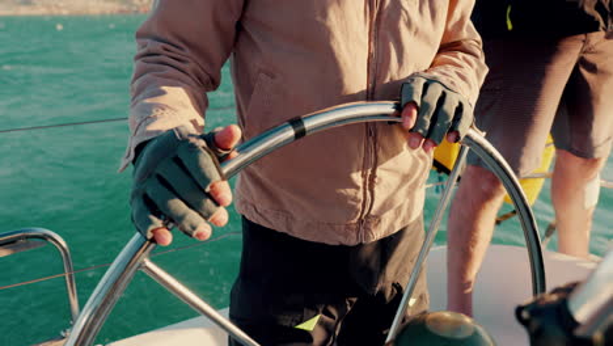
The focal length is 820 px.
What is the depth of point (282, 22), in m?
1.315
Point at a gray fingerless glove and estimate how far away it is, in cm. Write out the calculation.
Position in the image: (174, 182)
Opposite edges: (149, 237), (194, 134)
Size in pixels = sqrt((194 - 149)**2 + (237 - 134)**2) = 112 px
Physical size ~ 14.5 cm
Distance from the camera = focal length * physical size / size in pixels = 820 * 14.5 / 112 = 106.2 cm
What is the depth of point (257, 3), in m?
1.316
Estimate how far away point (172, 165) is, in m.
1.055
